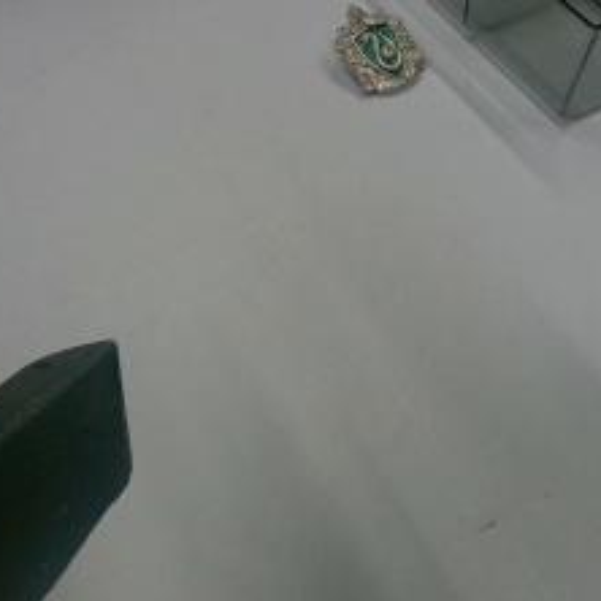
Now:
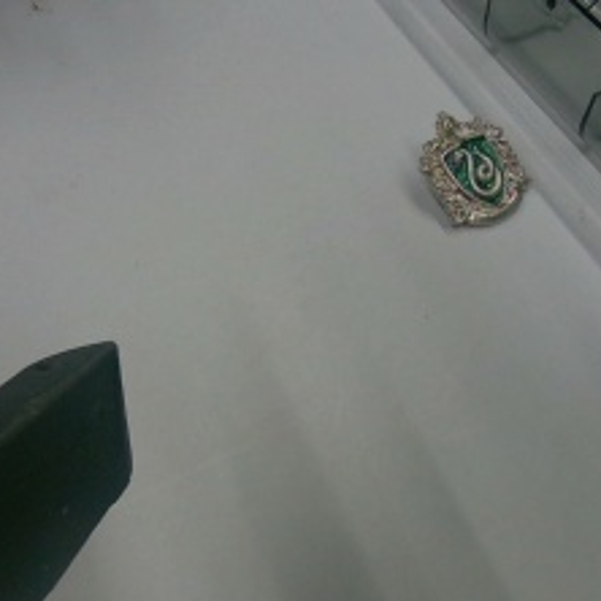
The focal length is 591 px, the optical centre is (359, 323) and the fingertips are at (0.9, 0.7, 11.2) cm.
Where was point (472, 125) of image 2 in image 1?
[376, 15]
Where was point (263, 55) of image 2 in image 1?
out of view
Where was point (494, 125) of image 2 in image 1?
[394, 16]
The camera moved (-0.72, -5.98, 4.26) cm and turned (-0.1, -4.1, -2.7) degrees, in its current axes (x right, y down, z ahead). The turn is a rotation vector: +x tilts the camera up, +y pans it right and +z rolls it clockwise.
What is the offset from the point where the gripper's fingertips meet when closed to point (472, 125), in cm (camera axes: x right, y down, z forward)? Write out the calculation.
In image 1: (376, 15)
Lens distortion: small
Without the rotation = (376, 15) rotated by (0.1, 4.1, 2.7) degrees = (433, 14)
Parallax in y = 14 - 125 = -111 px
Pixels from centre = 14 - 323 = -309 px
Depth = (focal length · move down - pixels from centre · move ahead) / parallax = (591 · (-5.98) - (-309) · 4.26) / (-111) = (-3534.18 - (-1316.34)) / (-111) = -2217.84 / (-111) = 20.0 cm
Right of the camera = (x - centre x) · depth / focal length = (472 - 359) · 20.0 / 591 = 3.8 cm
Down from the camera = (y - centre y) · depth / focal length = (125 - 323) · 20.0 / 591 = -6.7 cm
From the fingertips = (right, down, depth) - fingertips = (3.8, -6.7, 20.0) - (0.9, 0.7, 11.2) = (2.9, -7.4, 8.8) cm
Between the fingers? no
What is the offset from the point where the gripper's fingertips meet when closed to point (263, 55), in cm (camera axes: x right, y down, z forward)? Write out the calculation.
In image 1: out of view, so can't triangulate
Depth by eye ≈ 23.1 cm
Right of the camera = (x - centre x) · depth / focal length = (263 - 359) · 23.1 / 591 = -3.8 cm
Down from the camera = (y - centre y) · depth / focal length = (55 - 323) · 23.1 / 591 = -10.5 cm
From the fingertips = (right, down, depth) - fingertips = (-3.8, -10.5, 23.1) - (0.9, 0.7, 11.2) = (-4.7, -11.2, 11.9) cm
Between the fingers? no
